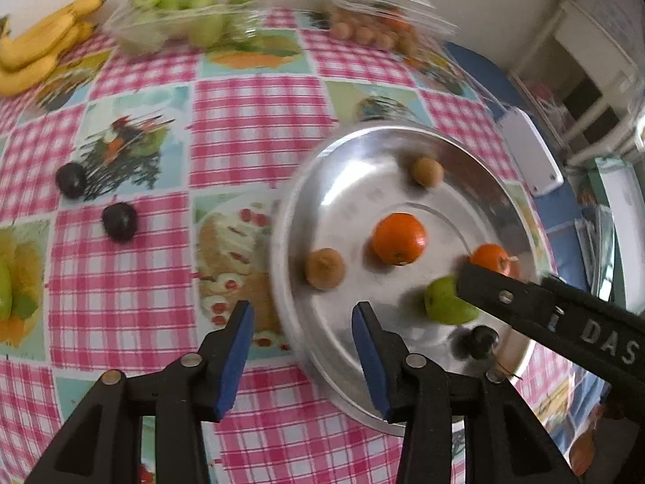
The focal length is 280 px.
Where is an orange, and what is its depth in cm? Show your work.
Location: (399, 239)
Endpoints: (380, 258), (418, 220)
Apparent span = √((418 - 380)² + (258 - 220)²) = 54 px
True span ≈ 3.6 cm
Distance = focal length · true span / apparent span = 280 · 3.6 / 54 = 18.7 cm
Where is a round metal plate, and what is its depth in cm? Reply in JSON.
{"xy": [357, 180], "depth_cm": 21.1}
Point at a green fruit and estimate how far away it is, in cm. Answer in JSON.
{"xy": [444, 306], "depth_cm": 16.1}
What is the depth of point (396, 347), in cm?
8.4
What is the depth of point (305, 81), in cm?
24.8
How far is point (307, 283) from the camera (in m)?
0.172
